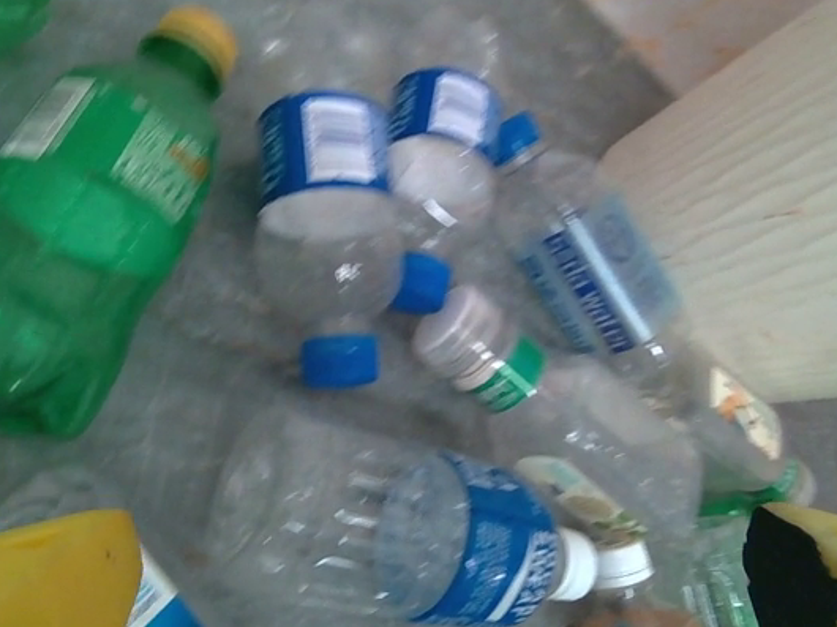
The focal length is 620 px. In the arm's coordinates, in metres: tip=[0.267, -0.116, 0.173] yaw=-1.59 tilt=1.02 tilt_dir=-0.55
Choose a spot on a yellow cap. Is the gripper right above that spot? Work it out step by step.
Yellow cap: at (201, 35)
Spot straight below the gripper: (146, 547)
Offset right in the picture ≈ -0.020 m (measured parallel to the ground, though from here the point appears right of the landing spot)
Offset up in the picture ≈ 0.181 m
Picture right, in the arm's axes = (cos(yaw), sin(yaw)) = (cos(-1.59), sin(-1.59)) = (-0.019, -1.000)
Picture up, in the arm's axes = (-sin(yaw), cos(yaw)) = (1.000, -0.019)
Move = offset right × picture right + offset up × picture up = -0.020 × (-0.019, -1.000) + 0.181 × (1.000, -0.019) = (0.181, 0.017) m
Goal = tip + move = (0.267, -0.116) + (0.181, 0.017) = (0.448, -0.099) m
Distance to move = √(0.181² + 0.017²) = 0.182 m
Lined up (within 0.02 m)? 0.182 ≥ 0.02, so no
